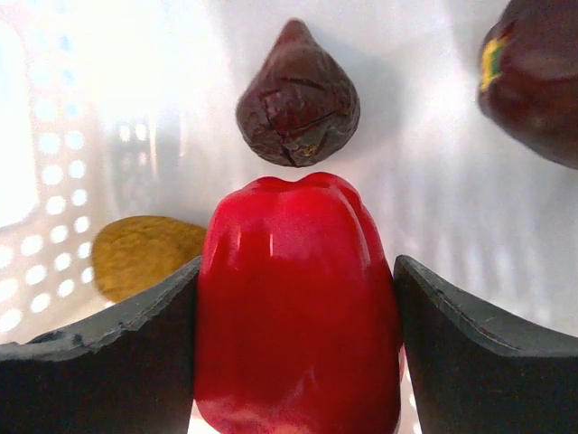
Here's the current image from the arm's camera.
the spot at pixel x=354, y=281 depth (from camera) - 11.0 centimetres
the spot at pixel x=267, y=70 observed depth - 15.1 centimetres
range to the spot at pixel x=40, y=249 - 18.4 centimetres
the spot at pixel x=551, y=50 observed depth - 11.9 centimetres
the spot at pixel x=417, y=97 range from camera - 17.8 centimetres
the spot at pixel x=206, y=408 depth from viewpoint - 11.4 centimetres
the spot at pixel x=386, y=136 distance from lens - 18.6 centimetres
